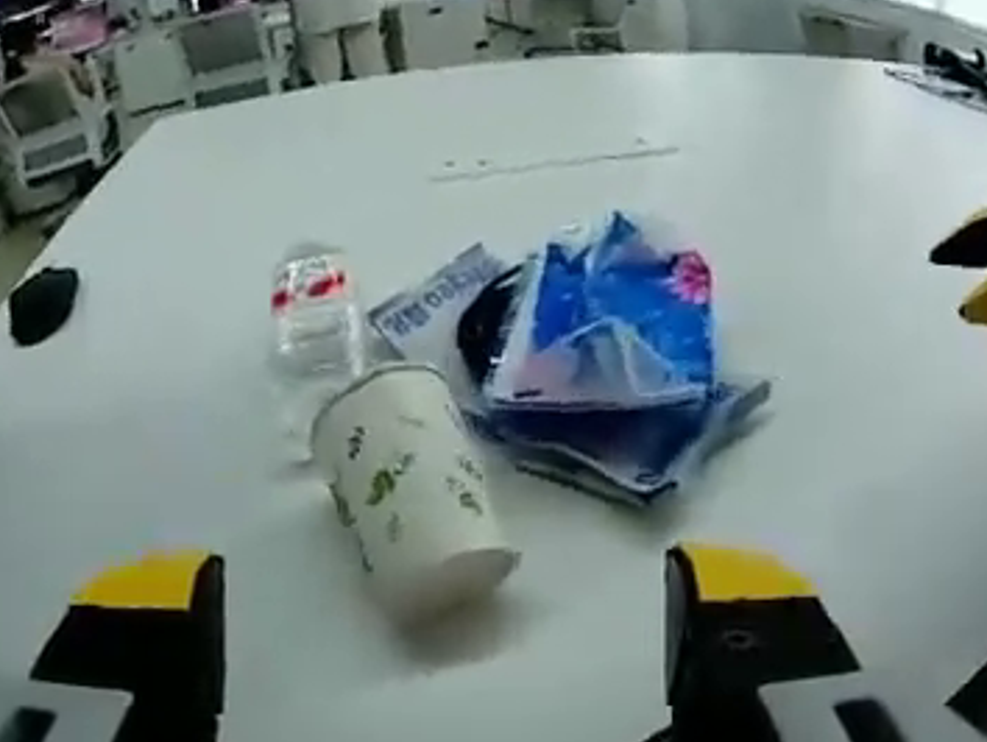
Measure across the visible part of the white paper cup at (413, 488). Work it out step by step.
Physical span ~ 5.6 cm
Endpoints: (341, 520), (479, 459)
Span in pixels = sqrt((479 - 341)**2 + (520 - 459)**2) = 151 px
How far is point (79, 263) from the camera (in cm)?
51.7
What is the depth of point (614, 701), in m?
0.171
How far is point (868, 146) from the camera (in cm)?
63.6
